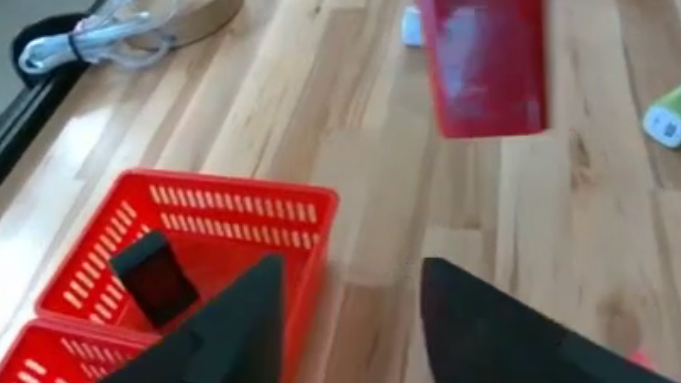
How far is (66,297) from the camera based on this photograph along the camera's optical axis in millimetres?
316

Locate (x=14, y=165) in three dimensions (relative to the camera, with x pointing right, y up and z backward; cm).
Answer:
(-29.9, 2.4, -48.1)

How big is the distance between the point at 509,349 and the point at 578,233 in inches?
12.15

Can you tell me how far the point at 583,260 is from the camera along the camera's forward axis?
33.9cm

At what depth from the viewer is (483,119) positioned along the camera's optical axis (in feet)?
0.448

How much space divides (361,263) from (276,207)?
6.7 centimetres

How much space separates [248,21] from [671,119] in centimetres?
39.8

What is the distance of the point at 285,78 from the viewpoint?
501mm

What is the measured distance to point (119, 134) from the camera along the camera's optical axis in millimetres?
485

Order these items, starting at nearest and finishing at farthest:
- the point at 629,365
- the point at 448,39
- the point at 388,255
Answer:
the point at 629,365 → the point at 448,39 → the point at 388,255

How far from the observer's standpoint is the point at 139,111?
19.79 inches

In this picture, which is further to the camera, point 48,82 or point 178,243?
point 48,82

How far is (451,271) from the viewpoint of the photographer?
3.84 inches

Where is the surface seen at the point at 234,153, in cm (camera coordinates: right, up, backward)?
(-8.7, 3.1, -44.7)

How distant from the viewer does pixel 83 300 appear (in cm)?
32.8

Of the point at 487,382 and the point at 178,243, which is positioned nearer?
the point at 487,382

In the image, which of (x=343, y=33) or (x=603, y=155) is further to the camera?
(x=343, y=33)

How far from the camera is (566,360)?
6.7cm

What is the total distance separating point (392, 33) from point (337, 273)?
10.49 inches

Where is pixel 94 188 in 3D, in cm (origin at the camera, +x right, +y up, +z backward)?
(-20.6, 0.2, -44.4)

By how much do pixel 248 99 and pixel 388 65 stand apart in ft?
0.422

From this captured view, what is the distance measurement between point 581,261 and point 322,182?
181 mm

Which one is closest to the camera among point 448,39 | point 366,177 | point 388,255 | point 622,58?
point 448,39
